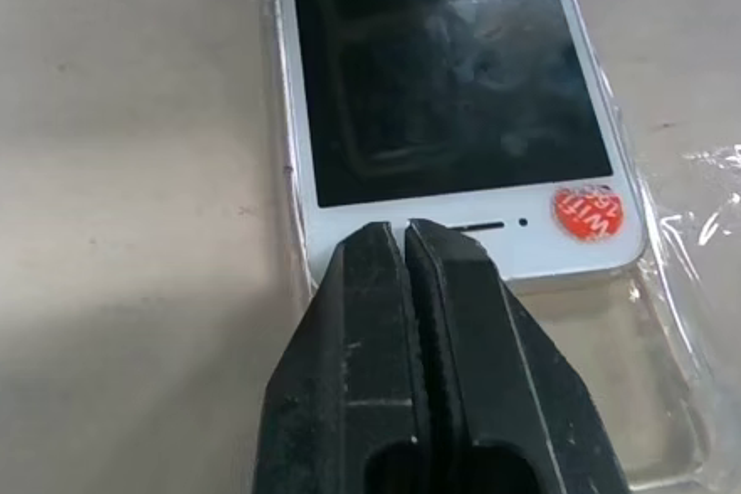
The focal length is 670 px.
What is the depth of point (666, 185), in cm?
11.1
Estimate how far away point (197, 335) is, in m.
0.10
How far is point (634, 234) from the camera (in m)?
0.10
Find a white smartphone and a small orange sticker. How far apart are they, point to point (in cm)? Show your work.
White smartphone: pixel (447, 98), depth ≈ 11.3 cm
Small orange sticker: pixel (590, 212), depth ≈ 10.3 cm
Gap across the image ≈ 2.8 cm
Depth gap = 11.3 − 10.3 = 1.0 cm
Straight-line distance = √(gap across the image² + depth gap²) = √(2.8² + 1.0²) = 3.0 cm
